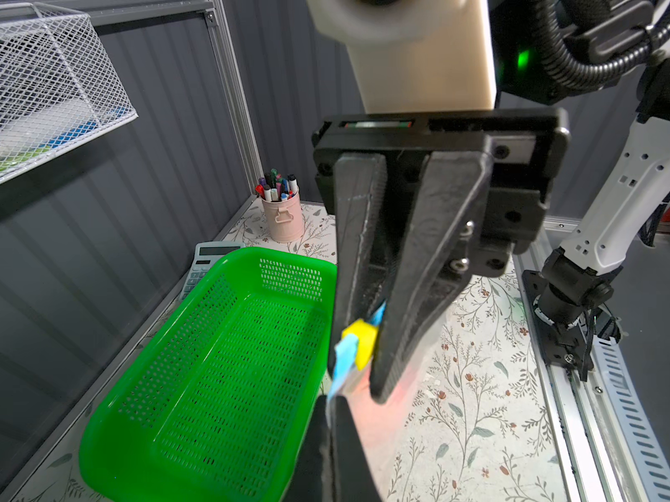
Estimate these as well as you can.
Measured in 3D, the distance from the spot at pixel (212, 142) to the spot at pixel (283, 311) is 44.8 cm.
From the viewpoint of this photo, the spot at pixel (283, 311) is 56.1 cm away.
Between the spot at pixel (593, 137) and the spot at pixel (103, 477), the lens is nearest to the spot at pixel (103, 477).
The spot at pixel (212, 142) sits 71.0 cm from the camera.
